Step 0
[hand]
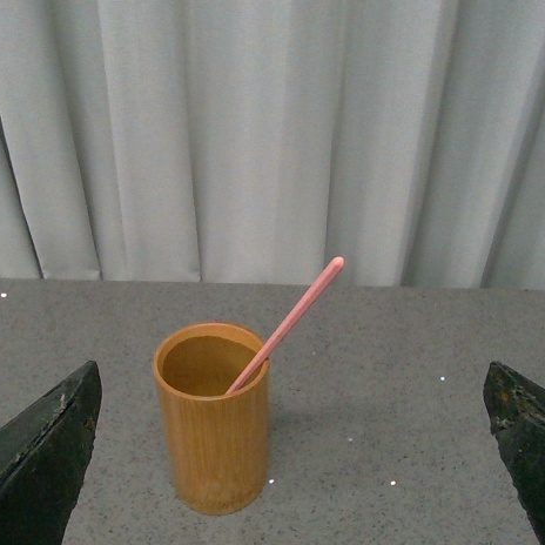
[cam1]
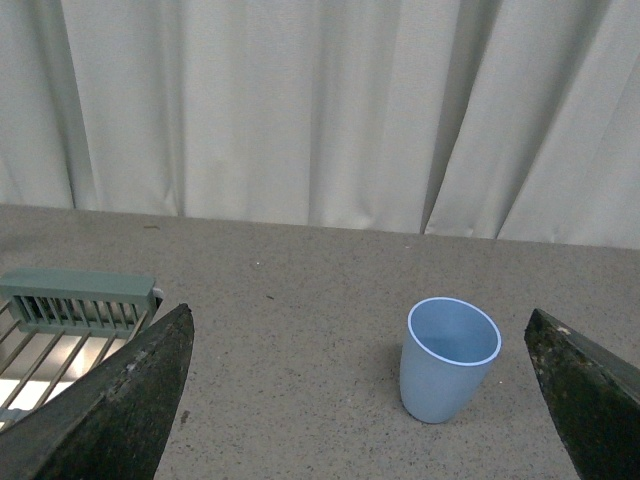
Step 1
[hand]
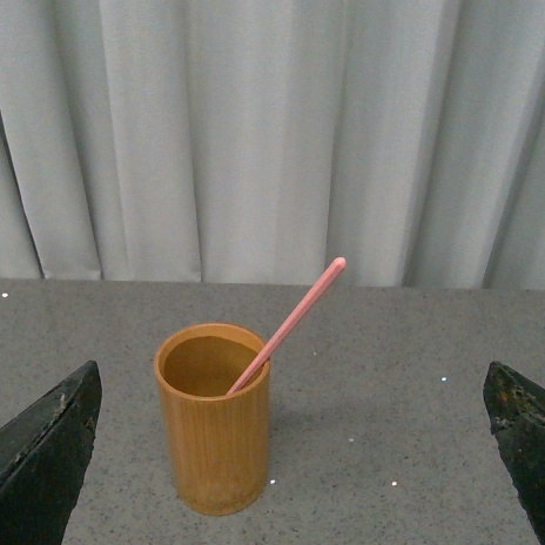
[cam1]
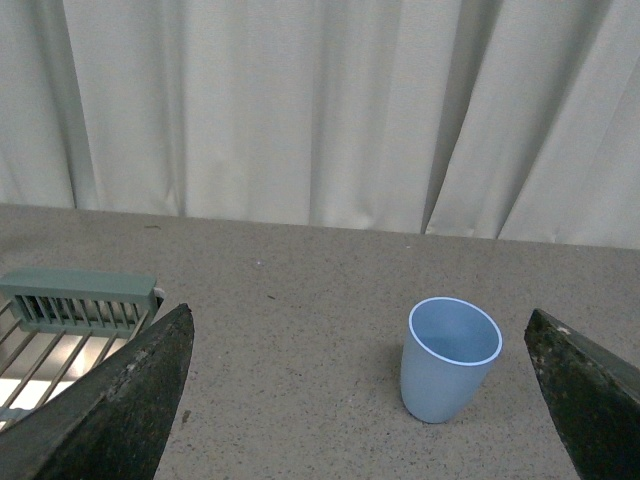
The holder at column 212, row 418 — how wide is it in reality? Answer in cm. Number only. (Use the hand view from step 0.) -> 7.4
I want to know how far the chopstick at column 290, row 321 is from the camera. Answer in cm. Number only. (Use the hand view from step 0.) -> 30.0
